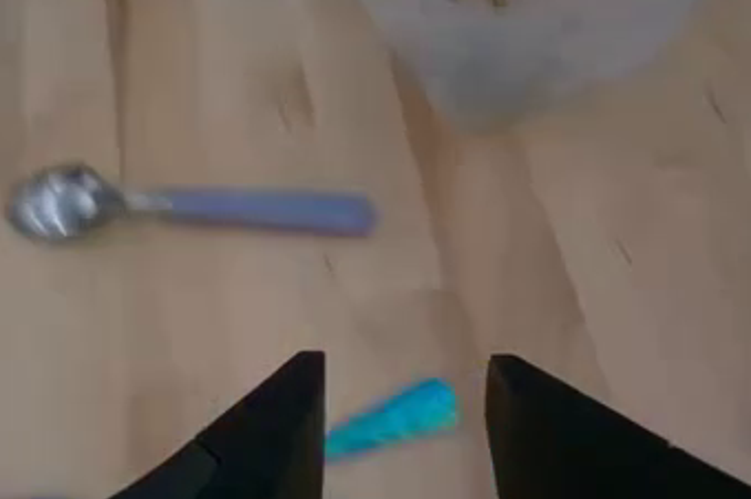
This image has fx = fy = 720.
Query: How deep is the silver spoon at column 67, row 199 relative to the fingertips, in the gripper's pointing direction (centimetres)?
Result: Around 21.5 centimetres
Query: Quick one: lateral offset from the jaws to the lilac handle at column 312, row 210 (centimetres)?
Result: Left by 2.9 centimetres
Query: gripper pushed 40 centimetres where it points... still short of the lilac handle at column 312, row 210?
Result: No
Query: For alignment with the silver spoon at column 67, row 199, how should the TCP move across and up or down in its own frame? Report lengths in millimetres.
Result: Left by 140 millimetres, then down by 25 millimetres
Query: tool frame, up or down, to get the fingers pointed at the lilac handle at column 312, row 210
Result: Down
